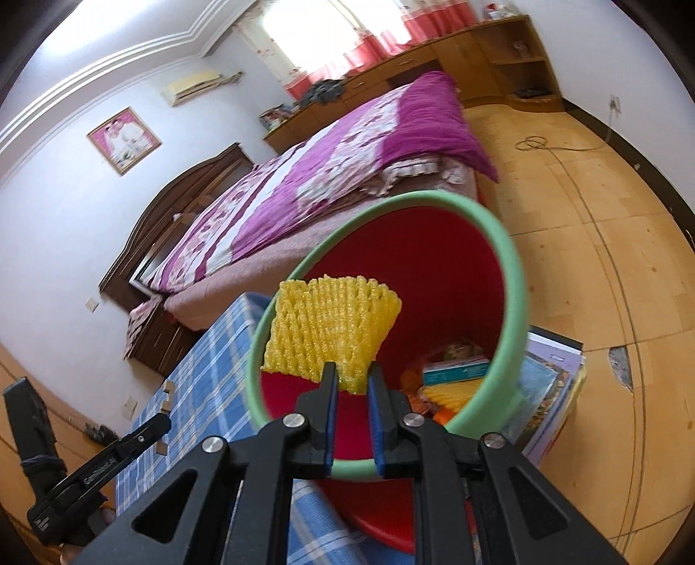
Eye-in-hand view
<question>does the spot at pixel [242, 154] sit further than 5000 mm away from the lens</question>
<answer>No.</answer>
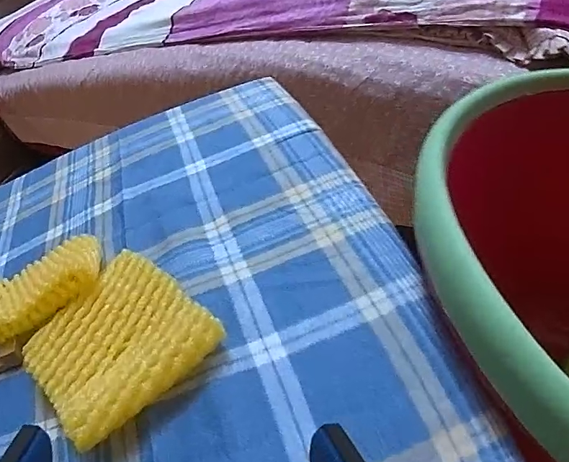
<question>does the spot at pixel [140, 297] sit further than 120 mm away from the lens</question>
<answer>Yes.</answer>
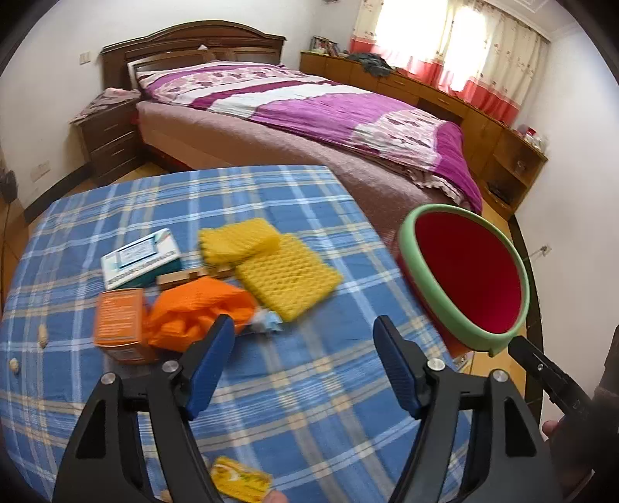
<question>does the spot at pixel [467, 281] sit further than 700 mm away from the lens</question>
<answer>No.</answer>
